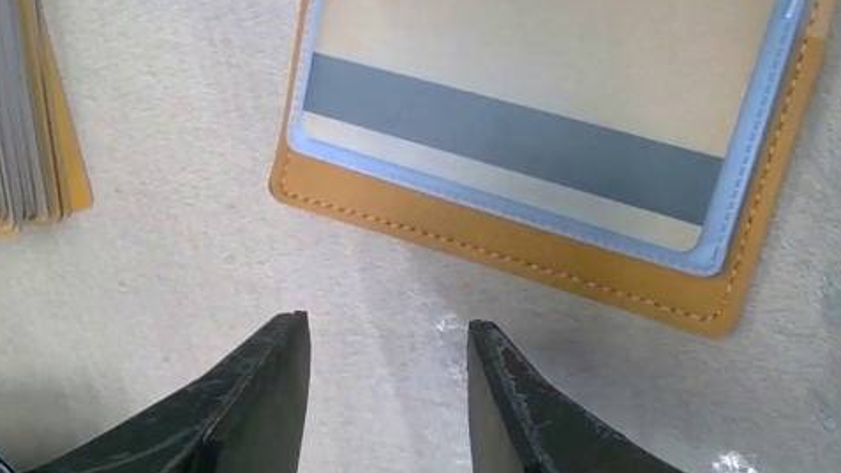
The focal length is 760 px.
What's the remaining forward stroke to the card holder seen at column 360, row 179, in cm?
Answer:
Roughly 3.6 cm
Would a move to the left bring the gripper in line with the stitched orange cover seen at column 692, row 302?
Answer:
No
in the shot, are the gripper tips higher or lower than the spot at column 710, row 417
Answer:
Higher
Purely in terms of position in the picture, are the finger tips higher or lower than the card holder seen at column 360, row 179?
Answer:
Lower
